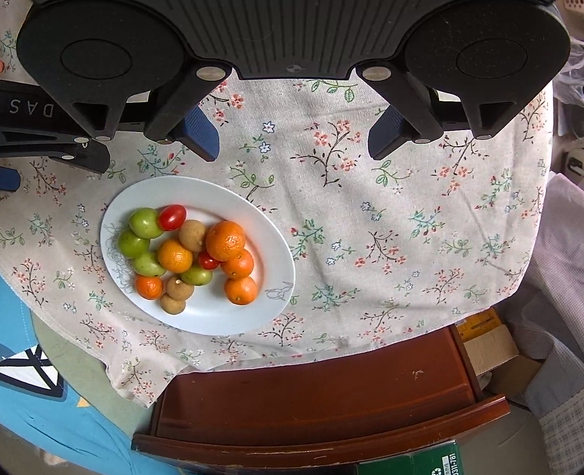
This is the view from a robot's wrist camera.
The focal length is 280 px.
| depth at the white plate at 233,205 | 22.1 cm |
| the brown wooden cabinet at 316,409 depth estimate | 29.8 cm |
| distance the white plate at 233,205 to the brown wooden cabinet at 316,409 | 26.0 cm |
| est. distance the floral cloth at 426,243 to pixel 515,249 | 14.2 cm |
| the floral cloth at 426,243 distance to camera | 26.1 cm |
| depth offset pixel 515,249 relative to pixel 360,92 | 8.8 cm |
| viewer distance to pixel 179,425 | 31.2 cm |
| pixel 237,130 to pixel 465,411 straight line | 35.8 cm |
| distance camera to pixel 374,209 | 23.7 cm |
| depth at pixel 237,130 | 19.8 cm |
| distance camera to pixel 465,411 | 22.2 cm |
